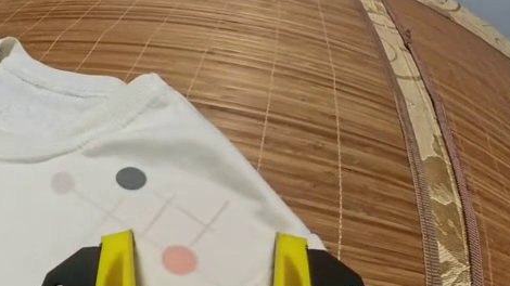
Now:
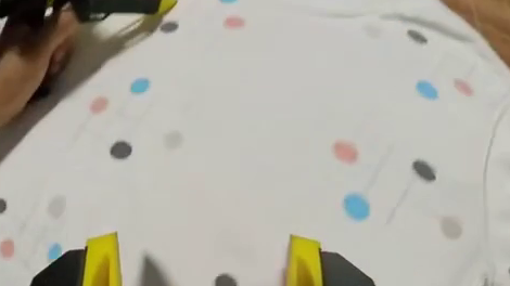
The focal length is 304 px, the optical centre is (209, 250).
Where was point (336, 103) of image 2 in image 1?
out of view
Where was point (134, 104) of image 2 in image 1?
out of view
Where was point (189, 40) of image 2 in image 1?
out of view
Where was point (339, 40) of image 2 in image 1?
[9, 202]
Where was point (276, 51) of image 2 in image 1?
out of view
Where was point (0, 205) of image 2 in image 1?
out of view
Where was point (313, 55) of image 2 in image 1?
out of view
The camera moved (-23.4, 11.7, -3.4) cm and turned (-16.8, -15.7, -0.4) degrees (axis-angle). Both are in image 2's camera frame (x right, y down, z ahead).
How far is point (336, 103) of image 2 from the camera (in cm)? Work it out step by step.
Same point in image 1: out of view, so can't triangulate
Depth ≈ 25.1 cm
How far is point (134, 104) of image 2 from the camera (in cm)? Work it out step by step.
Same point in image 1: out of view, so can't triangulate
Depth ≈ 29.2 cm
